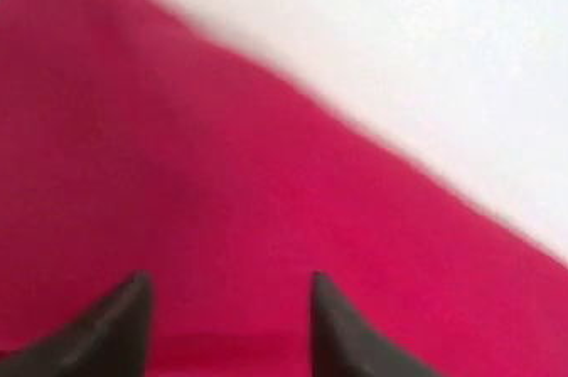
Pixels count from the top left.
- the red cloth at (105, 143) lateral position vs fingertips: 40 mm to the left
- camera range to the red cloth: 205 mm
